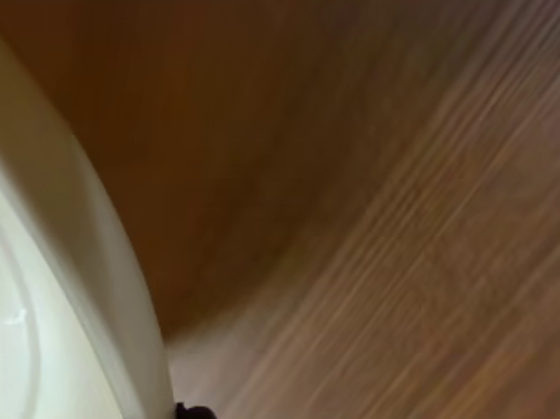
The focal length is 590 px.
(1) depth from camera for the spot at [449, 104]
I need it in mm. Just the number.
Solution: 160
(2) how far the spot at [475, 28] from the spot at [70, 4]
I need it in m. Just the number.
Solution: 0.106
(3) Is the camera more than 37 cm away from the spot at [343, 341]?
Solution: No
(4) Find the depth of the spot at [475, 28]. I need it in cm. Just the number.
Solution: 15.5
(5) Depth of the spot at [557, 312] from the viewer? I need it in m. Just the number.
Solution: 0.173
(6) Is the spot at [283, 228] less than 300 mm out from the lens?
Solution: Yes
